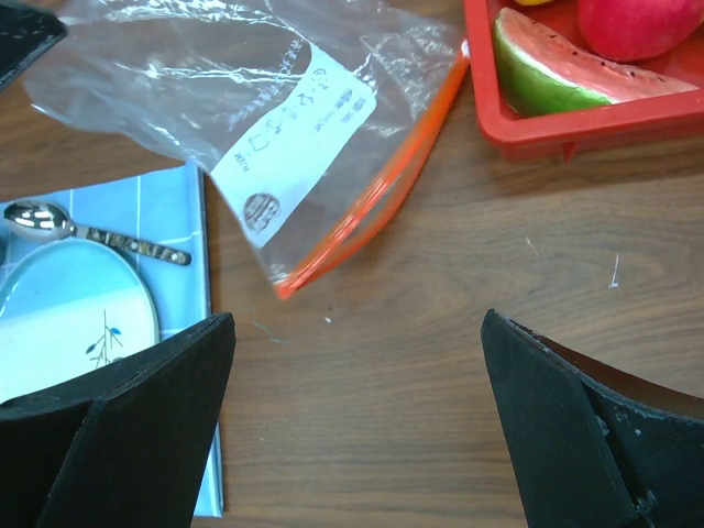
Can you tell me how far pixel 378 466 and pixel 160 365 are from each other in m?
0.265

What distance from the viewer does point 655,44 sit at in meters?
0.270

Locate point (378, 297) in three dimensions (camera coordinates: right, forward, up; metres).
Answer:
(0.014, 0.339, -0.021)

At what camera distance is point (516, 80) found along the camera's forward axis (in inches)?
11.64

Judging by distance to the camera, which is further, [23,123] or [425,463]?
[23,123]

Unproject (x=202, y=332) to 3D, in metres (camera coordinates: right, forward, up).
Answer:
(-0.045, 0.124, -0.018)

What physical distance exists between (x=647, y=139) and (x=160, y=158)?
407 mm

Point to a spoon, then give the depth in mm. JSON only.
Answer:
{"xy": [88, 231], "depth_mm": 412}

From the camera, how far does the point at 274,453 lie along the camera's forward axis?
1.134ft

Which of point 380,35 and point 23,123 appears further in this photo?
point 23,123

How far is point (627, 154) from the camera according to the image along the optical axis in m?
0.304

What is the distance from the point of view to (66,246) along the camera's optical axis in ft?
1.365

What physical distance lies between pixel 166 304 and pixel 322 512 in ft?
0.718

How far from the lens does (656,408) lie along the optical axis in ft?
0.224

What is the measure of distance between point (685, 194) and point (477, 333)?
6.67 inches

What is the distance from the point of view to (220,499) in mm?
348

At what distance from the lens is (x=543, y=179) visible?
1.039 feet

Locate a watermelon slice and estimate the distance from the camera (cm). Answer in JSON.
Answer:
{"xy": [561, 77], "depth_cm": 27.5}
